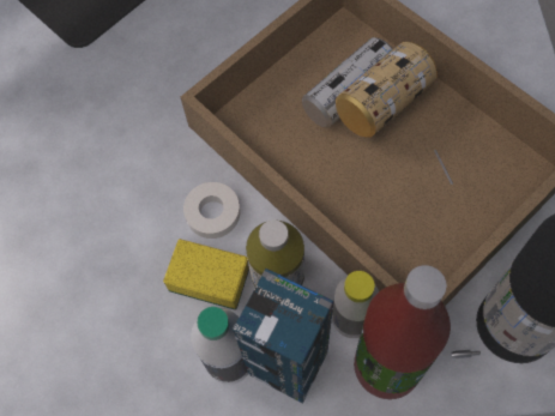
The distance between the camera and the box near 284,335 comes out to 0.65 meters.
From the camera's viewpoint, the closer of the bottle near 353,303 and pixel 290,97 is the bottle near 353,303.
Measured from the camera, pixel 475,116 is 0.97 meters away.
